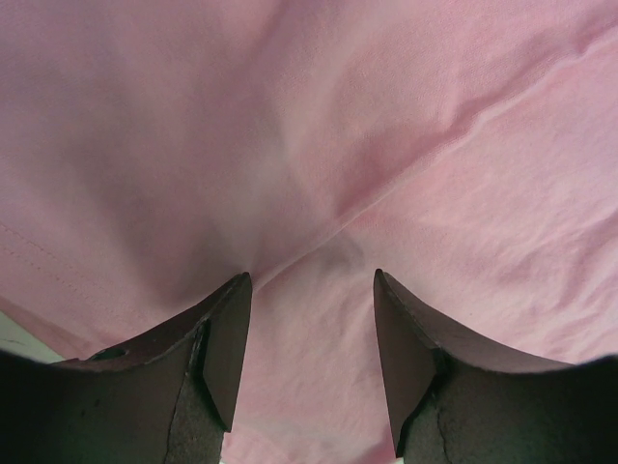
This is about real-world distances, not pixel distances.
Distance (the spot at pixel x=577, y=99, the spot at pixel x=517, y=344) - 140 millimetres
estimated depth of the spot at pixel x=125, y=347 - 79 millimetres
the spot at pixel x=331, y=170 range from camera - 142 millimetres
